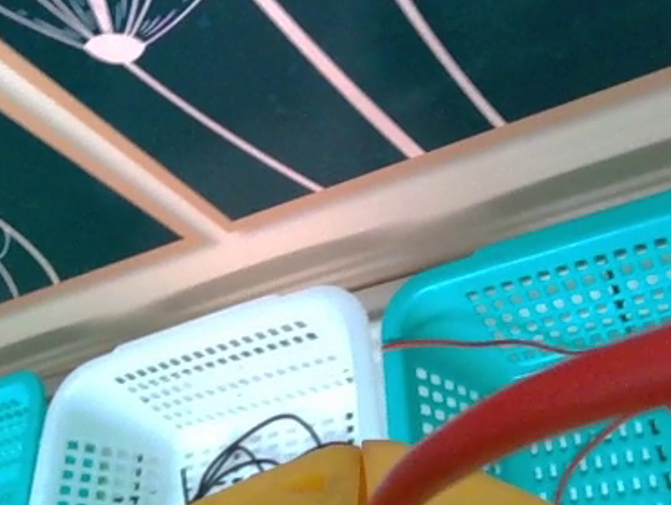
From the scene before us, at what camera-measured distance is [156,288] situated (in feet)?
1.940

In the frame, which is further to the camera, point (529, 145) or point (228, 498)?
point (529, 145)

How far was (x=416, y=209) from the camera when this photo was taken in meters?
0.497

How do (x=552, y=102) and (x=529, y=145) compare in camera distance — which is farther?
(x=529, y=145)

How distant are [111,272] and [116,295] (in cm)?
3.9

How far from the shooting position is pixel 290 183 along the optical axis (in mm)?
470

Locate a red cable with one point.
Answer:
[633, 382]

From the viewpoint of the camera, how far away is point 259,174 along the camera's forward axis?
18.18 inches

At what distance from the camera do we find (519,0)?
0.346m

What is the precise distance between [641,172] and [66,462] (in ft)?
1.462

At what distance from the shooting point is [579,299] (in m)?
0.414

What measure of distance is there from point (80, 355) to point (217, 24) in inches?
17.84

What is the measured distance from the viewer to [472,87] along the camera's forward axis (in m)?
0.397

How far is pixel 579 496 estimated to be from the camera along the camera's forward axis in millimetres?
419

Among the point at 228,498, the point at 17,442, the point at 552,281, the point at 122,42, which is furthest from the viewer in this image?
the point at 17,442

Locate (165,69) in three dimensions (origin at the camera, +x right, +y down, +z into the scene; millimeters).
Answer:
(-91, -98, 380)

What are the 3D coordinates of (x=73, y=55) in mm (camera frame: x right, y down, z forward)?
(-137, -103, 370)

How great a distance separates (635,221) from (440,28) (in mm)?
141
